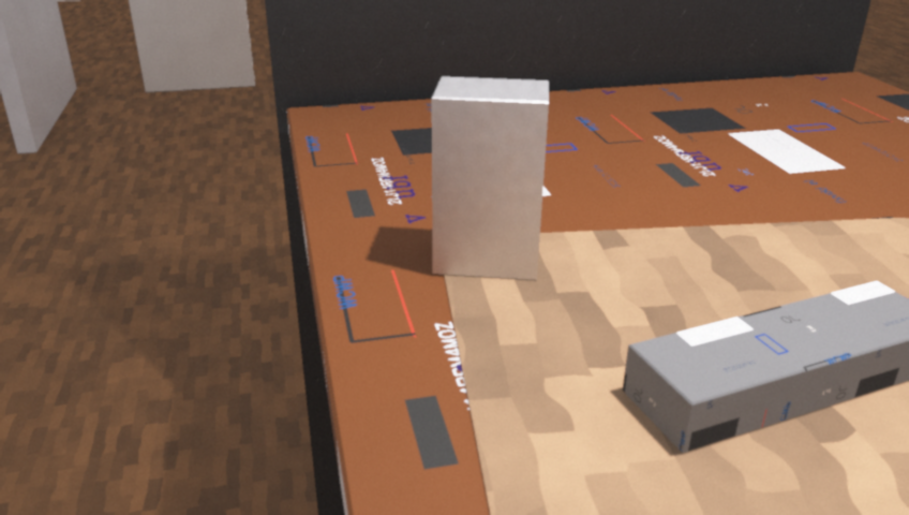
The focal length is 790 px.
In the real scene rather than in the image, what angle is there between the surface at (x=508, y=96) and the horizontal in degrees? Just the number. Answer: 2
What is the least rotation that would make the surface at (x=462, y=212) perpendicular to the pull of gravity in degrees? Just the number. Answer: 90
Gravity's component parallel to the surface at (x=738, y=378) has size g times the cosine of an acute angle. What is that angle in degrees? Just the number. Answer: 90
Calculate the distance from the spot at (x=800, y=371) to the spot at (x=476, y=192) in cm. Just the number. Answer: 19.4
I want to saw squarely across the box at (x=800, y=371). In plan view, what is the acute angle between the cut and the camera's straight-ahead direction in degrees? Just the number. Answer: 23
